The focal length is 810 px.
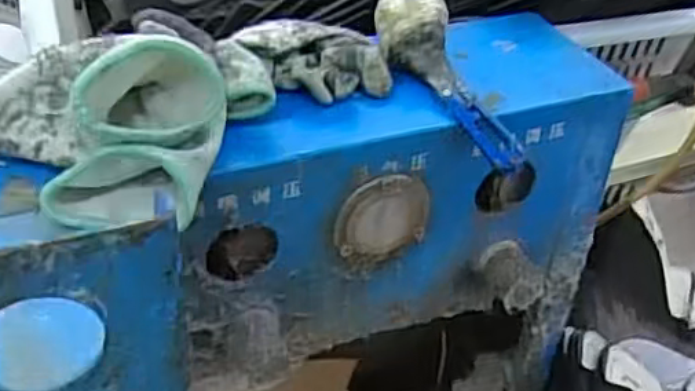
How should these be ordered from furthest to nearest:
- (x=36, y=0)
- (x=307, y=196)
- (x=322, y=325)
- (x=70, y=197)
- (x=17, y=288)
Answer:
(x=36, y=0)
(x=322, y=325)
(x=307, y=196)
(x=70, y=197)
(x=17, y=288)

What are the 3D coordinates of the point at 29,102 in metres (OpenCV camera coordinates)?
(-0.152, -0.044, 0.387)

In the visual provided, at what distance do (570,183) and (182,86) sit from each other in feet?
0.819

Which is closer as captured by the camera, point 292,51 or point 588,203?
point 292,51

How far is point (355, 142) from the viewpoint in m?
0.425

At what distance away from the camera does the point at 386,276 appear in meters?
0.481

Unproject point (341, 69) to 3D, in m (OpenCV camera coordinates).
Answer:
(-0.003, -0.068, 0.436)

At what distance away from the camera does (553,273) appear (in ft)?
1.808

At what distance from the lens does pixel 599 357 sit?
0.595 metres

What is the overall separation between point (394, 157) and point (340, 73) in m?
0.054

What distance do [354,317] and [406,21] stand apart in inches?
7.00

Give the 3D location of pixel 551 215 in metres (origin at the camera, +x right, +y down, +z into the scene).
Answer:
(0.130, 0.013, 0.514)

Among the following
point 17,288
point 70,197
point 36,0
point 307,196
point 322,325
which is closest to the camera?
point 17,288

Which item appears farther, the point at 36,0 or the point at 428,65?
the point at 36,0

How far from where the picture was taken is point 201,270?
1.380 feet

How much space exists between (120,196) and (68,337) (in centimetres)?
21.9

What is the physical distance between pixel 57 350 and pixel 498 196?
36.7cm

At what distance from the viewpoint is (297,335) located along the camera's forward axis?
18.83 inches

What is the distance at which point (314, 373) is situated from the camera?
0.629 m

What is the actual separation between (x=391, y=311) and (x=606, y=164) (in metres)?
0.162

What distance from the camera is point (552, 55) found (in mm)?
504

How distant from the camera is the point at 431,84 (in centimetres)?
45.2
